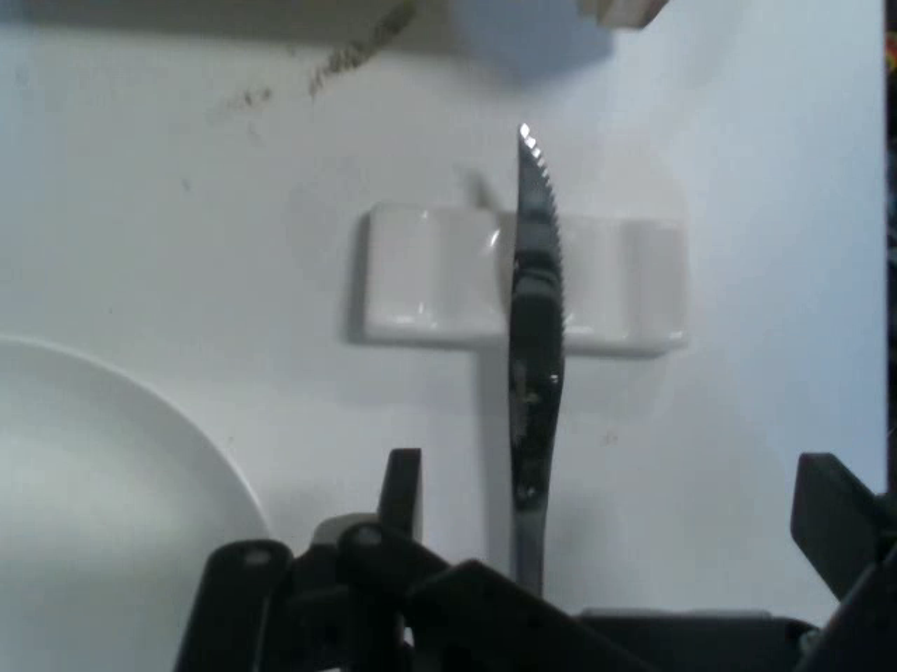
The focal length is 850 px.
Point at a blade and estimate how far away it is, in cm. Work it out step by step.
Location: (538, 279)
Endpoints: (508, 361), (564, 361)
Size in pixels = 564 - 508 = 56 px
True size ≈ 1.7 cm
Distance = focal length * true size / size in pixels = 850 * 1.7 / 56 = 25.8 cm
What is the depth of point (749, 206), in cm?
28.6
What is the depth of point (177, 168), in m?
0.266
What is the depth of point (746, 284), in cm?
28.2
